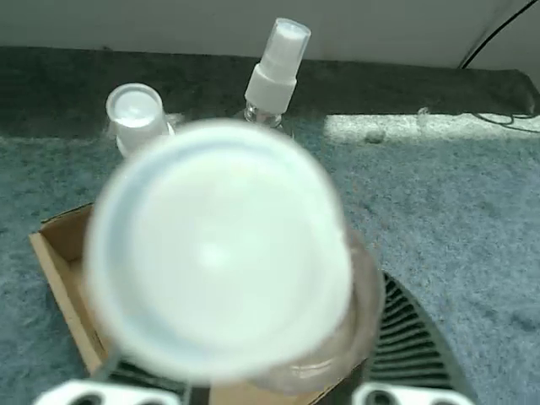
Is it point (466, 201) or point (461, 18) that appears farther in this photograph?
point (461, 18)

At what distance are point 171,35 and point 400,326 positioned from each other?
37.1cm

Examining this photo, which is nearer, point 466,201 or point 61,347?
point 61,347

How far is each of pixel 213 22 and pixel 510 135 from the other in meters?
0.328

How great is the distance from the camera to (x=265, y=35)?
396 mm

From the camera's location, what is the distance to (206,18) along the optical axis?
1.221 feet

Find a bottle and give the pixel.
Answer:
[220, 254]

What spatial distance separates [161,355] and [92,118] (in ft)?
0.951

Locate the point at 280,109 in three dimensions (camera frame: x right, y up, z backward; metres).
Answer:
(0.000, 0.047, -0.192)

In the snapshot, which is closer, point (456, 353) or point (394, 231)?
point (456, 353)

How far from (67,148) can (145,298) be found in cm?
26.0

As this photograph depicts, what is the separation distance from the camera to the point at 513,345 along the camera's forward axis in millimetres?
257

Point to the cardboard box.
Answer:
[63,262]

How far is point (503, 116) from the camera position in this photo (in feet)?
1.381

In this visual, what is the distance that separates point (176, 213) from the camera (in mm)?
85

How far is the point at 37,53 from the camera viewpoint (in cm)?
35.7

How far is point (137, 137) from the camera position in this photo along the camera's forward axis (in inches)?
5.32

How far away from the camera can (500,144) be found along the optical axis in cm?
39.0

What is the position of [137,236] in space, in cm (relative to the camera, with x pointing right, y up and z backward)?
(-3.1, -0.7, -8.4)
